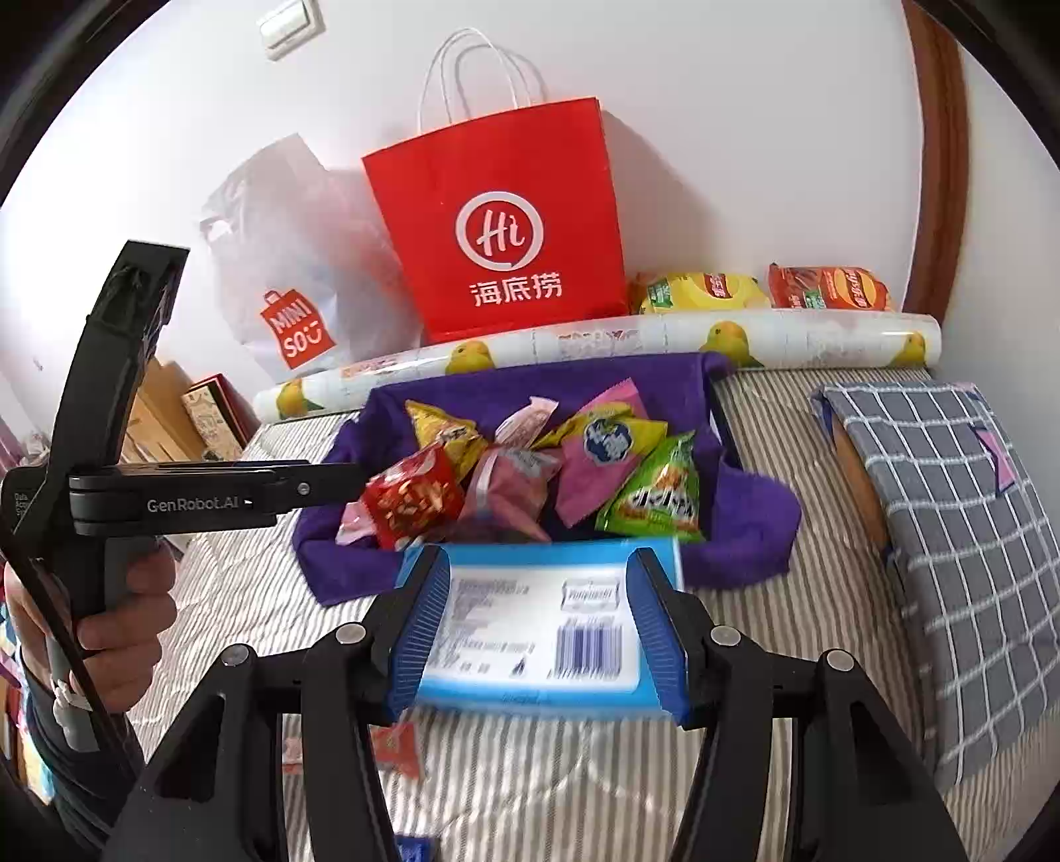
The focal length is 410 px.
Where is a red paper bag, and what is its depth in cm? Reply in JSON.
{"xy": [498, 207], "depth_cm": 32.9}
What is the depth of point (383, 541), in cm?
27.3
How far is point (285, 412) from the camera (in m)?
0.451
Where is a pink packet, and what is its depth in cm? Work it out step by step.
Location: (509, 483)
Opposite edges: (505, 526), (516, 449)
Span in pixels = √((516 − 505)² + (526 − 449)²) = 78 px
Actual span ≈ 5.1 cm
Distance from the camera = focal length × actual span ÷ span in pixels = 410 × 5.1 ÷ 78 = 26.8 cm
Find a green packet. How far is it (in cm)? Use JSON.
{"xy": [656, 501], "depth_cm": 24.4}
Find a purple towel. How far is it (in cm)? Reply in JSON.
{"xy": [748, 516], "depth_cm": 22.2}
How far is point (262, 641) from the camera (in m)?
0.257
